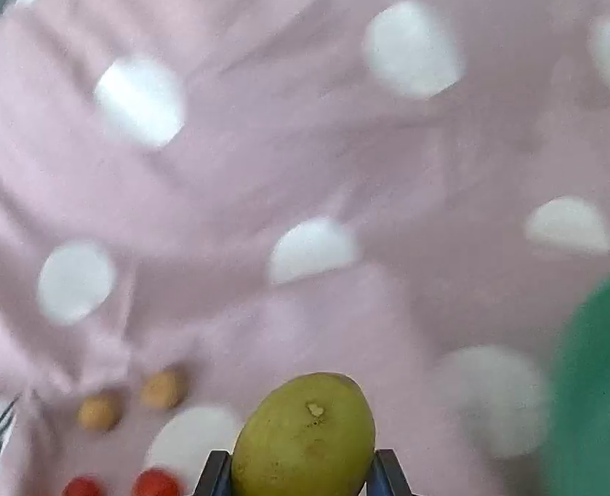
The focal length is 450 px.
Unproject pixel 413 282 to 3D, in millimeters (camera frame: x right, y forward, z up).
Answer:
(66, 269, -20)

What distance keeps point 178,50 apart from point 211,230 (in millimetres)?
146

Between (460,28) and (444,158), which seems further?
(444,158)

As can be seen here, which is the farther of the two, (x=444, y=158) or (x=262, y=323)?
(x=444, y=158)

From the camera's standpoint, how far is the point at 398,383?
0.734 ft

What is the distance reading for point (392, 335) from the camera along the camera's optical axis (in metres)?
0.243

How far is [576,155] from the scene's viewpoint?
1.049ft

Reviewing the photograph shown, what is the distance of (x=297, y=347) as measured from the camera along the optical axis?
0.283 meters

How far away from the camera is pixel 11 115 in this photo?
0.313m

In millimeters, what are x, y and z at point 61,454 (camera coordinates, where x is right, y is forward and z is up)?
(-187, 276, -147)

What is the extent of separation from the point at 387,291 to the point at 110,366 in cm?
20.2

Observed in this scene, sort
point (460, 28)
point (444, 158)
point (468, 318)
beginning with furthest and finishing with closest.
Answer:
point (444, 158) → point (460, 28) → point (468, 318)

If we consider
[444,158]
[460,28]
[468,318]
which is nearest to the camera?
[468,318]

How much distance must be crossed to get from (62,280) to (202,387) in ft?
0.526

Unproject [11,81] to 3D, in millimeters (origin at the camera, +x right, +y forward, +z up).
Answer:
(-242, 304, 156)

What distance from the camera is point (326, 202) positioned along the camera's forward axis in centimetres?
34.6

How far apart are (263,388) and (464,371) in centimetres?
12.8

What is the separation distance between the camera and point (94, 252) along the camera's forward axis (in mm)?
356

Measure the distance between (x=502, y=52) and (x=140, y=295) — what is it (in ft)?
1.105

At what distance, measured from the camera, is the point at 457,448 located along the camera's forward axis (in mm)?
172

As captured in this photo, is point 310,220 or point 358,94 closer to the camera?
point 358,94

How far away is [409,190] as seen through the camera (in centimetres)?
34.0

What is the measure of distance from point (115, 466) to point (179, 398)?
67 millimetres
